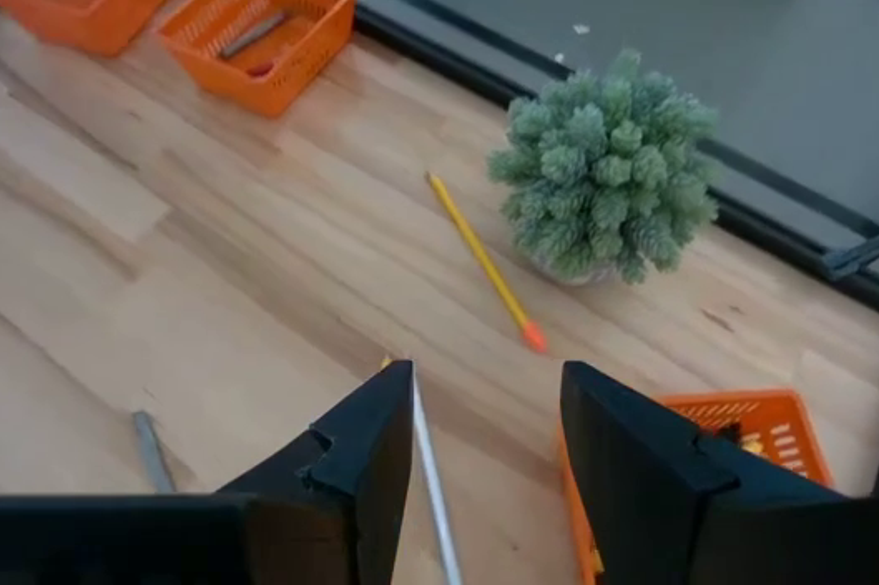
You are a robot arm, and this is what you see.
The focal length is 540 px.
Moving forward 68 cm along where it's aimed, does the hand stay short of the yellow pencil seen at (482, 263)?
No
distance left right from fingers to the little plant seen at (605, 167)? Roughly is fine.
Right 8 cm
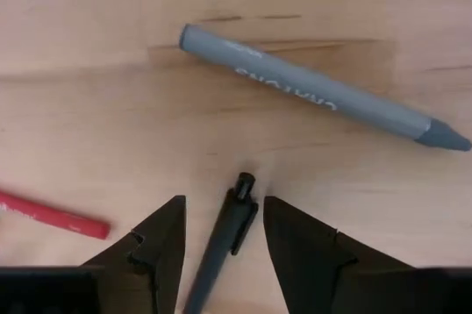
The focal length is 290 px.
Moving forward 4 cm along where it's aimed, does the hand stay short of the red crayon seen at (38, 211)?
No
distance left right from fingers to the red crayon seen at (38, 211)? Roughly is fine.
Left 9 cm
